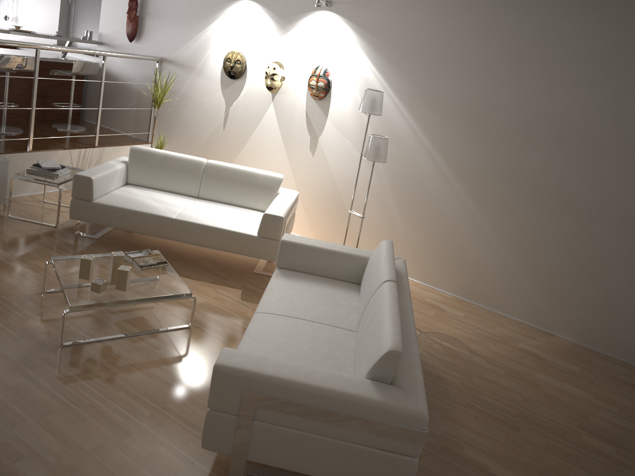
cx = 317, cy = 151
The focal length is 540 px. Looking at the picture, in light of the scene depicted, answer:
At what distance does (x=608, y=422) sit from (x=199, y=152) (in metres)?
4.60

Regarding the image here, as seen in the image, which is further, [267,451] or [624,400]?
[624,400]

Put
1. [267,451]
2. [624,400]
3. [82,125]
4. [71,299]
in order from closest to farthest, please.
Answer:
[267,451] < [71,299] < [624,400] < [82,125]

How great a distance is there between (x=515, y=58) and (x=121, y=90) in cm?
476

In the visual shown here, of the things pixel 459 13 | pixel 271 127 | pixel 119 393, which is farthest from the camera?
pixel 271 127

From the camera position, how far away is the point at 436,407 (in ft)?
10.4

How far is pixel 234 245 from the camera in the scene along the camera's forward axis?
14.3ft

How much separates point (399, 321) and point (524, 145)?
2.47 meters

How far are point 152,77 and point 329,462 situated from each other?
207 inches

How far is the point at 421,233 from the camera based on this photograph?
16.2ft

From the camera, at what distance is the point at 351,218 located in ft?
17.4

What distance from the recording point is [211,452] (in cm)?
252

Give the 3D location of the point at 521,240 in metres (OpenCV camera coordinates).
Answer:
(1.69, 0.74, 4.50)

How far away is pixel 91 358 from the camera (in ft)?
9.99

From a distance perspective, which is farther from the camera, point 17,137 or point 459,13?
point 17,137

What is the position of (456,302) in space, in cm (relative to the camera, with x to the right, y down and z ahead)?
(120, 131, 469)

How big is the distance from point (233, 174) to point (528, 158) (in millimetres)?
2552

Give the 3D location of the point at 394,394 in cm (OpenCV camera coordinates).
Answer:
(32, 100, 224)

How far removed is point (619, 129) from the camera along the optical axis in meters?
4.08

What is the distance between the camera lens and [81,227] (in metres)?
4.85

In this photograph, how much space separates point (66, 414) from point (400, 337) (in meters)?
1.64

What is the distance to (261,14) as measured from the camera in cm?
568

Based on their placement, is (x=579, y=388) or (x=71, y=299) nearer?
(x=71, y=299)
